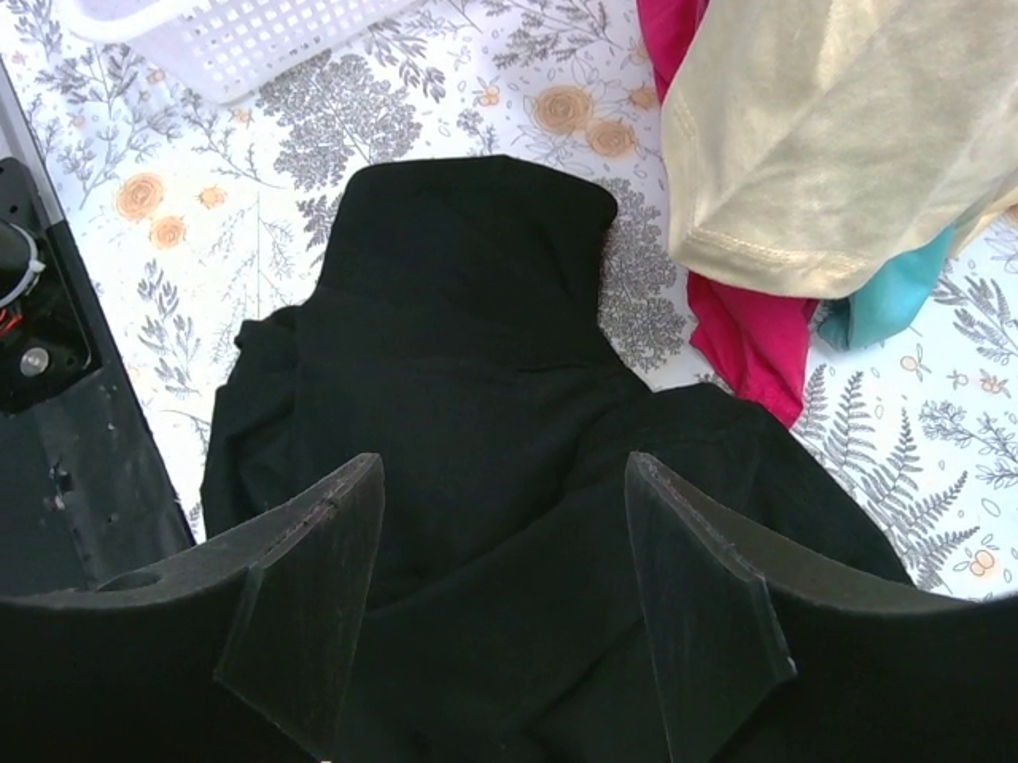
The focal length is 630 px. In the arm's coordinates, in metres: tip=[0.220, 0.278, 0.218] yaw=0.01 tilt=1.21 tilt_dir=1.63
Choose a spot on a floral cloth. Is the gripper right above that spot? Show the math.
Floral cloth: at (199, 205)
Spot straight below the gripper: (538, 523)
Offset right in the picture ≈ -0.242 m
Offset up in the picture ≈ 0.230 m
Picture right, in the arm's axes = (cos(yaw), sin(yaw)) = (cos(0.01), sin(0.01)) = (1.000, 0.010)
Picture up, in the arm's axes = (-sin(yaw), cos(yaw)) = (-0.010, 1.000)
Move = offset right · picture right + offset up · picture up = -0.242 · (1.000, 0.010) + 0.230 · (-0.010, 1.000) = (-0.244, 0.228) m
Goal = tip + move = (0.220, 0.278) + (-0.244, 0.228) = (-0.024, 0.506) m
Distance to move = √((-0.244)² + 0.228²) = 0.334 m
Lined up (within 0.02 m)? 0.334 ≥ 0.02, so no
